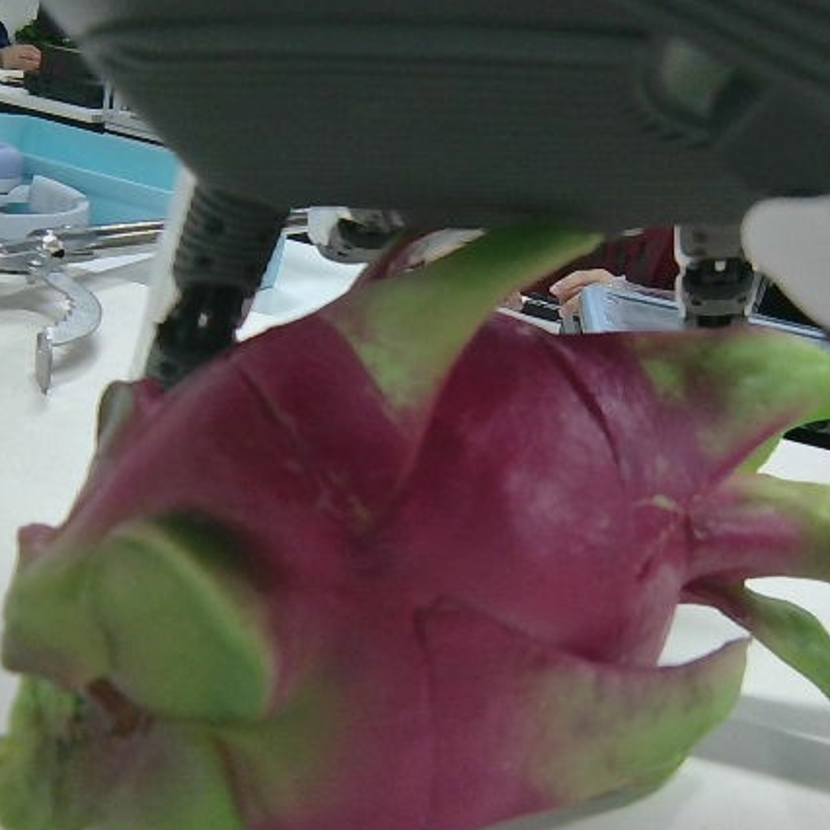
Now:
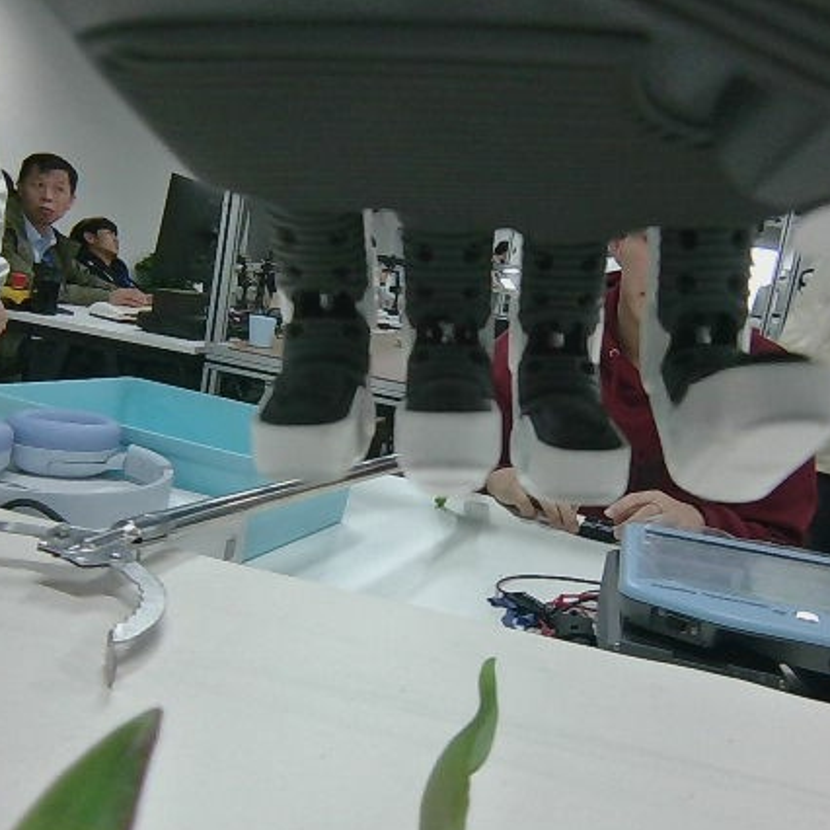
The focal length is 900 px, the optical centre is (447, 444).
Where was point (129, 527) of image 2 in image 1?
[48, 237]
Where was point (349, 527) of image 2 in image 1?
[284, 292]
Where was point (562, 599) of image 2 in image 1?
hidden
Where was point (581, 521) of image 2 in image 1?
[525, 299]
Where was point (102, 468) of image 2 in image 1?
[3, 200]
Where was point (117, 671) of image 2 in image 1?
[52, 378]
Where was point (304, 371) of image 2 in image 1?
moved
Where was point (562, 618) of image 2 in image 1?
hidden
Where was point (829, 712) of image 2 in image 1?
[811, 453]
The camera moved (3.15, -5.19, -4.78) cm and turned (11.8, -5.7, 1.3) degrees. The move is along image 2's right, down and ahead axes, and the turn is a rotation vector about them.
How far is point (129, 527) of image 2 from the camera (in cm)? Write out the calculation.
In image 1: (48, 237)
Lens distortion: small
Corrected for the turn = (48, 237) rotated by (-11.8, 5.7, -1.3) degrees = (157, 438)
Shift in y = 438 - 527 = -89 px
Pixels from centre = 438 - 444 = -6 px
Depth = (focal length * move down - pixels from centre * move ahead) / shift = (900 * (-5.19) - (-6) * (-4.78)) / (-89) = (-4671 - 28.68) / (-89) = -4699.68 / (-89) = 52.8 cm
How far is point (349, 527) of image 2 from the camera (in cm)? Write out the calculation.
In image 1: (284, 292)
Lens distortion: small
Corrected for the turn = (284, 292) rotated by (-11.8, 5.7, -1.3) degrees = (376, 482)
Shift in y = 482 - 527 = -45 px
Pixels from centre = 482 - 444 = 38 px
Depth = (focal length * move down - pixels from centre * move ahead) / shift = (900 * (-5.19) - 38 * (-4.78)) / (-45) = (-4671 - (-181.64)) / (-45) = -4489.36 / (-45) = 99.8 cm
